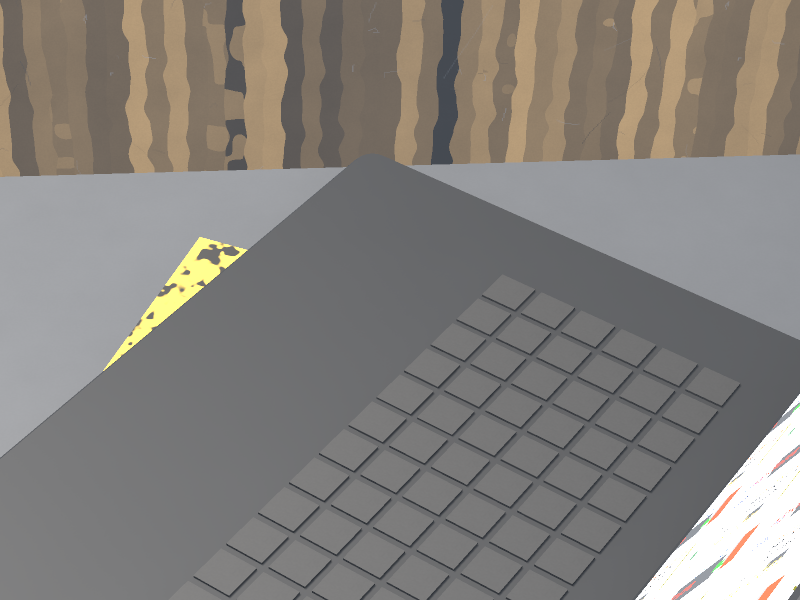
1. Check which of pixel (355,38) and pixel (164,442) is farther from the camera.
pixel (355,38)
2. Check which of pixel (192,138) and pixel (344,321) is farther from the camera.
pixel (192,138)
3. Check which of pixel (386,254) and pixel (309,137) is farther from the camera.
pixel (309,137)
